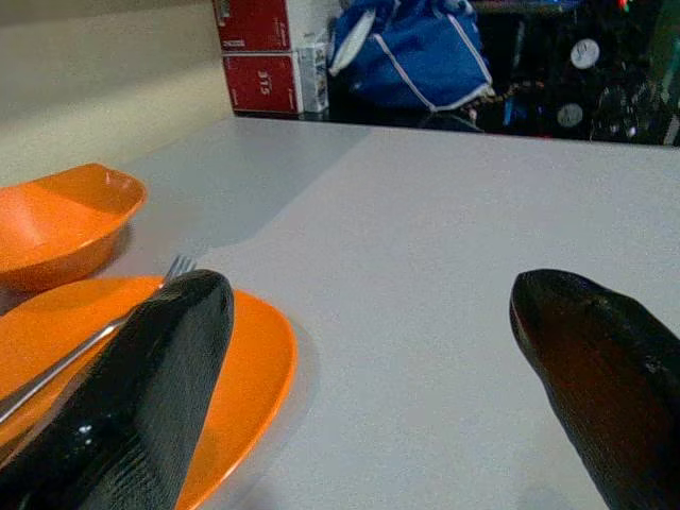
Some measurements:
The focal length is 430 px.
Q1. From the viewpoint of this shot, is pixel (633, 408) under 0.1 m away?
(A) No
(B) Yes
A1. B

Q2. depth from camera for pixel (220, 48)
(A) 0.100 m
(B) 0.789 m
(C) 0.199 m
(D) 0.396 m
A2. B

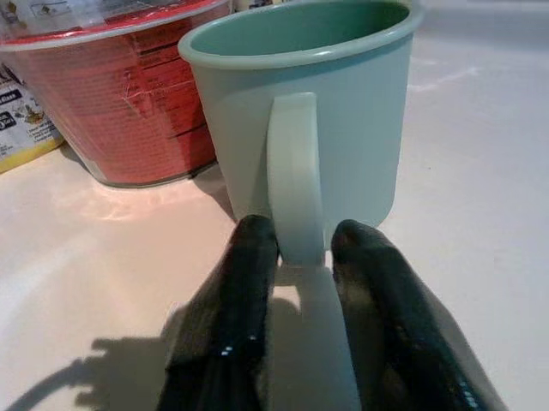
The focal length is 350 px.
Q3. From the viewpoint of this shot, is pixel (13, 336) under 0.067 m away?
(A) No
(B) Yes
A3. A

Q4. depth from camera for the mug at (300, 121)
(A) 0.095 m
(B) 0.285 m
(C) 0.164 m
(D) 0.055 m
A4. A

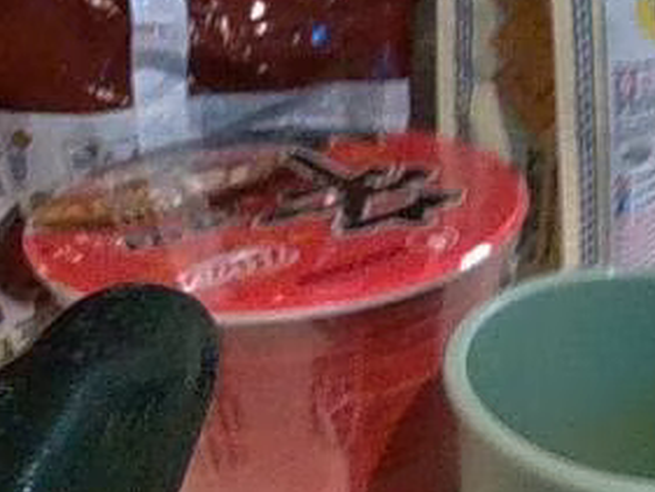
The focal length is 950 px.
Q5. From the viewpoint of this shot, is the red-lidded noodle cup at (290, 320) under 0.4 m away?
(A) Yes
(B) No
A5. A

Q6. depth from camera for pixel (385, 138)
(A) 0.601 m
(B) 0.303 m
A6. B

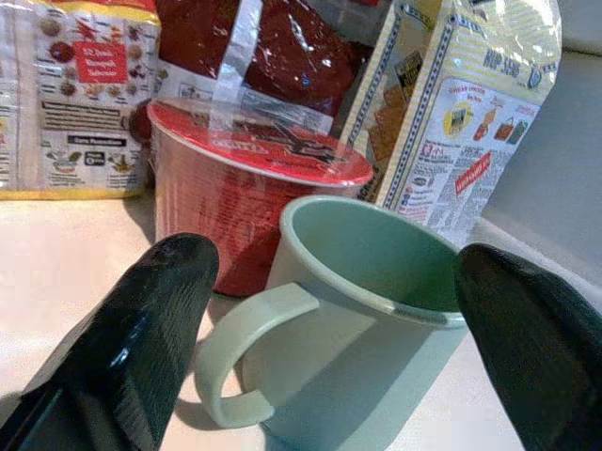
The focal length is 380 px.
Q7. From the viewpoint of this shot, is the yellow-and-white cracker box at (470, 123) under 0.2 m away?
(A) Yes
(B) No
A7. B

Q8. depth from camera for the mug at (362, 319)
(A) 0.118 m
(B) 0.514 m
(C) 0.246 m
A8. A

